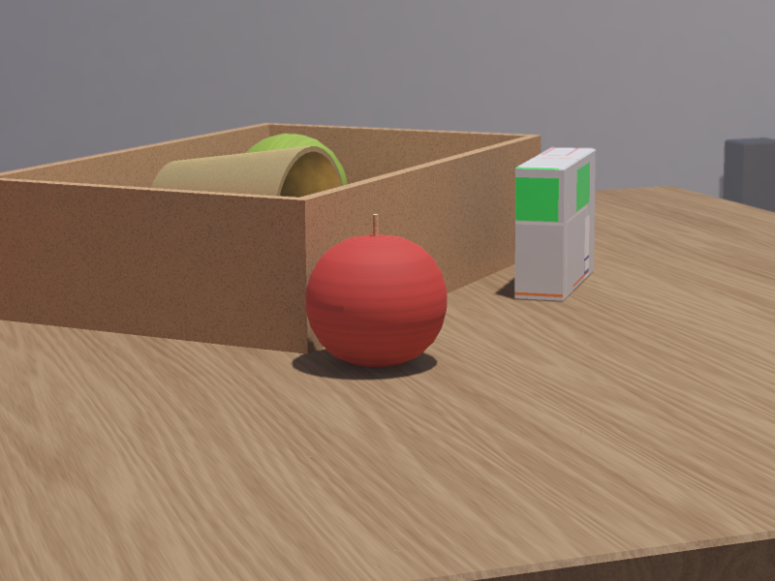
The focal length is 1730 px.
Relative to the camera, the box seen at (554,223) sits at a depth of 93.9 cm.
The surface at (248,94) is farther from the camera than the surface at (258,136) by 350.6 cm.
The range from the camera to the surface at (557,443) is 68.1 cm.
The distance from the box seen at (554,223) to the surface at (382,422) is 26.1 cm.
Taking the surface at (637,536) as the reference, the surface at (382,422) is farther away by 13.9 cm.
The camera sees the surface at (360,215) at a depth of 87.1 cm.
